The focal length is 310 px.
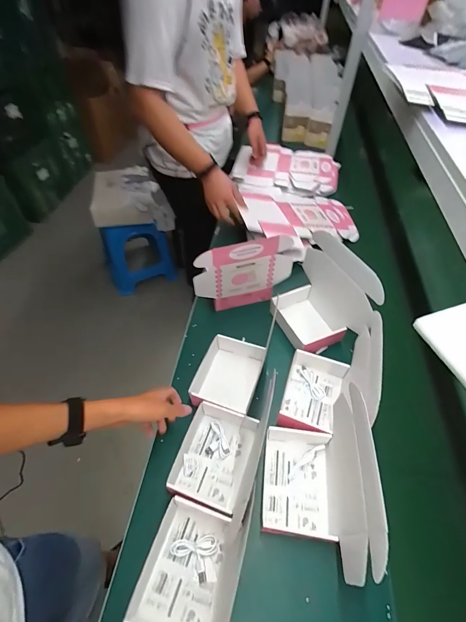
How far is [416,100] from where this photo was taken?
0.551m

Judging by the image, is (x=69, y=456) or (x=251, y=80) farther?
(x=251, y=80)

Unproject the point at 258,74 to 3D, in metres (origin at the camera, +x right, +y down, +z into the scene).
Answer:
(0.159, -1.454, 1.837)

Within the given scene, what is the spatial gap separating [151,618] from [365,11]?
5.294 ft

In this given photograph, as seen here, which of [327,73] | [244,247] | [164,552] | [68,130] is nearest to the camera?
[164,552]

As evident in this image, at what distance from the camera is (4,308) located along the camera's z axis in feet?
5.493

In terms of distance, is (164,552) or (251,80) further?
(251,80)

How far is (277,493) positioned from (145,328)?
1472 mm

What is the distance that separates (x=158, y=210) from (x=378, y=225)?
1.003 m

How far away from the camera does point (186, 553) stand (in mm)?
521

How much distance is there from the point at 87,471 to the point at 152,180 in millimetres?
1293

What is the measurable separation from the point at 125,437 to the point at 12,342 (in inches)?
43.53

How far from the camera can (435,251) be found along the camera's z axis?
0.971m

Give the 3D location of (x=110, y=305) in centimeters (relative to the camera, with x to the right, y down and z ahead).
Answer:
(-70.6, -3.4, 181.2)

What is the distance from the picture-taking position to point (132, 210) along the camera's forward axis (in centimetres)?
137.2

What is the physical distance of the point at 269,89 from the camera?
1.925m

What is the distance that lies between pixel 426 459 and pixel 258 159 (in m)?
1.070

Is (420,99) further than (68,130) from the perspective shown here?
No

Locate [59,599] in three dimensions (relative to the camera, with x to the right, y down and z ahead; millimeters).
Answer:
(-278, 462, 523)

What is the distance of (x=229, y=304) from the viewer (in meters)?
0.820

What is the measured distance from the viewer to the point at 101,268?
1764 millimetres

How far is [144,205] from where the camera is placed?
1360 mm

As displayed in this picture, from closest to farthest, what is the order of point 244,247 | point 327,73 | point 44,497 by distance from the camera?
1. point 244,247
2. point 44,497
3. point 327,73
